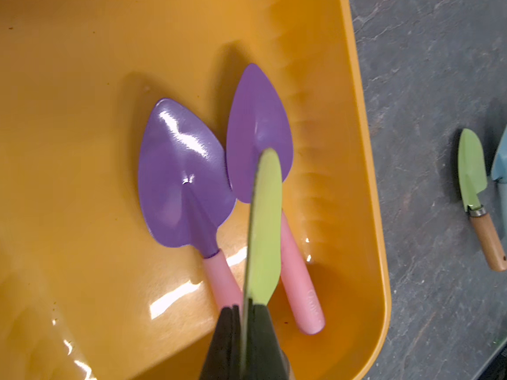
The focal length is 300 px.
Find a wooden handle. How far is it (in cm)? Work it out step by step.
Position in the image: (487, 234)
Edge pixels: (479, 216), (501, 271)
Apparent span = √((501 − 479)² + (271 − 216)²) = 59 px
Actual span ≈ 7.8 cm
Depth = focal length × actual span / apparent span = 300 × 7.8 / 59 = 39.7 cm
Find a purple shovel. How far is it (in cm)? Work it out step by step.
Position in the image: (187, 201)
Edge pixels: (142, 213), (234, 195)
Apparent span = √((234 − 142)² + (213 − 195)²) = 94 px
Actual span ≈ 7.0 cm
Depth = focal length × actual span / apparent span = 300 × 7.0 / 94 = 22.3 cm
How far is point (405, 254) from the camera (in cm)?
35.9
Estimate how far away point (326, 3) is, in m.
0.195
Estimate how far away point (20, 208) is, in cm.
17.9
